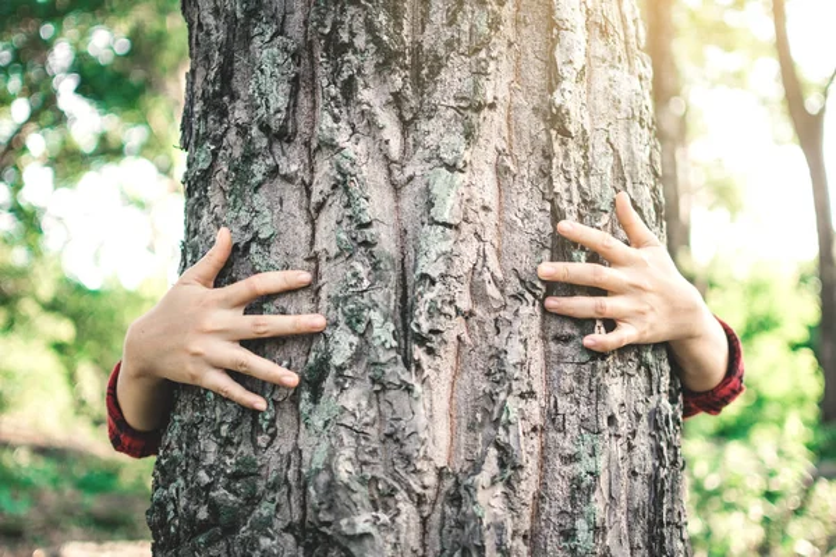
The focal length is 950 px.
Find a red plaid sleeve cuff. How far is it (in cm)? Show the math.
Position in the image: (722, 389)
Endpoints: (690, 417), (739, 339)
Span in the image = sqrt((739 - 690)^2 + (417 - 339)^2) = 92 px
True span ≈ 8.0 cm
Distance = focal length * true span / span in the image = 950 * 8.0 / 92 = 82.6 cm
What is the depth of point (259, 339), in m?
0.680
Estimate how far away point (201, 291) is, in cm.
69.0
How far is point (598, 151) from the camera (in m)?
0.698
